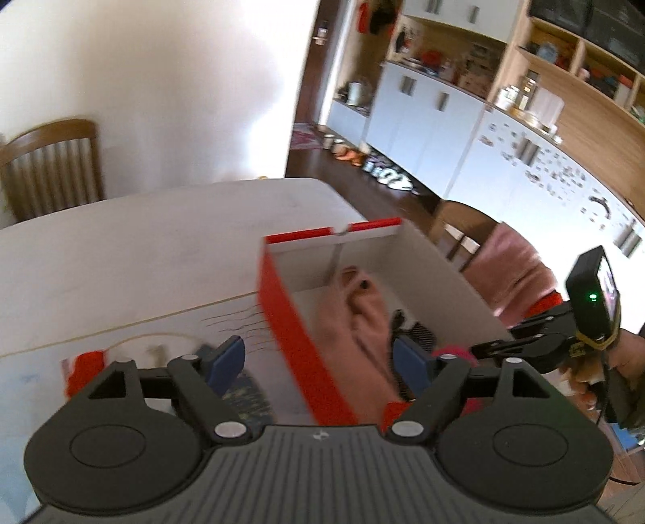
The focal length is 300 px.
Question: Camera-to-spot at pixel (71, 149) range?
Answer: Measured from the camera, the spot at pixel (71, 149) is 0.74 m away.

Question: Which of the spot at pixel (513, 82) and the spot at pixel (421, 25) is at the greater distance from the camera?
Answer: For the spot at pixel (513, 82) versus the spot at pixel (421, 25), the deeper object is the spot at pixel (421, 25).

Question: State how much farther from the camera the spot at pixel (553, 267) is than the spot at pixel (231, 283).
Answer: The difference in camera distance, the spot at pixel (553, 267) minus the spot at pixel (231, 283), is 0.99 m.

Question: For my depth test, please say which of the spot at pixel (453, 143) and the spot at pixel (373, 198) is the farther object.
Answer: Given the spot at pixel (453, 143) and the spot at pixel (373, 198), the farther one from the lens is the spot at pixel (373, 198).

